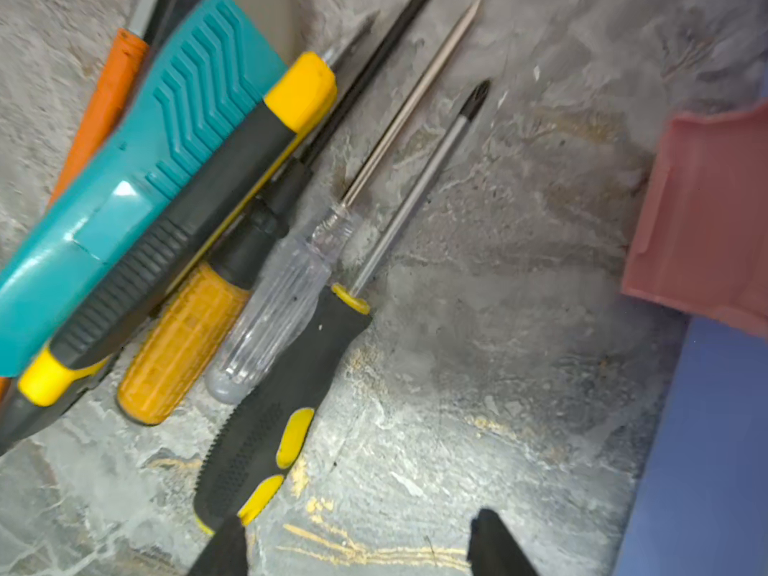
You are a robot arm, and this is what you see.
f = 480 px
<question>I want to touch the pink clasp at column 731, row 208. How should I move, in my own frame?</question>
<answer>right by 91 mm / up by 48 mm / forward by 44 mm</answer>
<question>How far should the hand move laterally to line up with the black-and-yellow screwdriver at column 271, row 413?</question>
<answer>left by 23 mm</answer>
<question>gripper pushed 100 mm where it points... still short of the black-and-yellow screwdriver at column 271, row 413? Write 1 for yes and 0 for no.</question>
<answer>0</answer>
